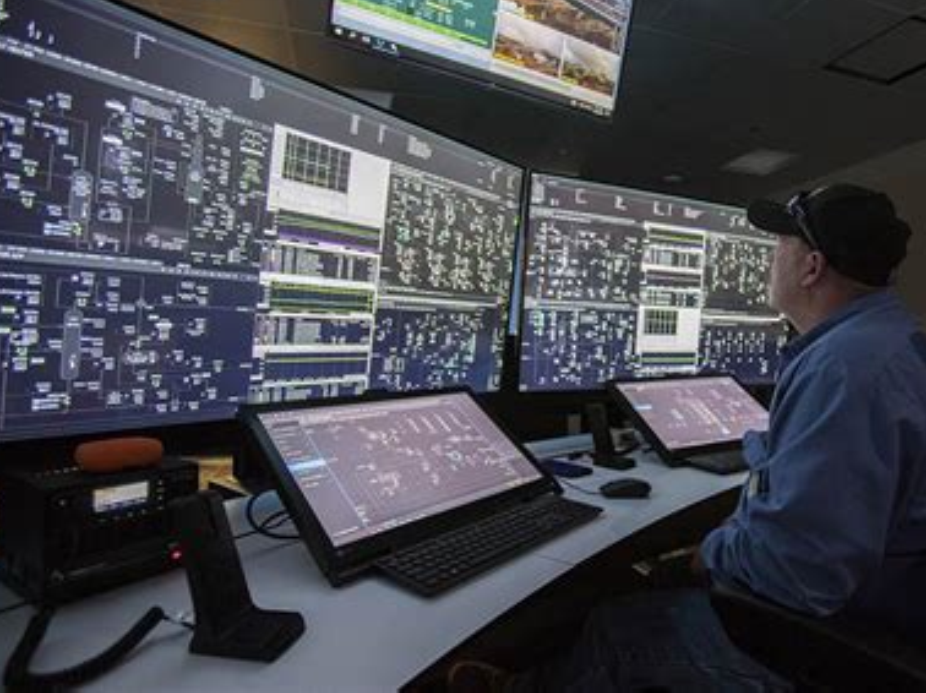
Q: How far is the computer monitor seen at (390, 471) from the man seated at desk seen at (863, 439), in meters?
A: Approximately 0.795 m.
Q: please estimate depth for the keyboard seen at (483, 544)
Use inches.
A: Maybe 47.0 in.
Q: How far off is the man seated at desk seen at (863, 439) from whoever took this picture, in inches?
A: I'd say 44.6 in.
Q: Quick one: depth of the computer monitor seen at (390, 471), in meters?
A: The camera is 1.236 m from the computer monitor seen at (390, 471).
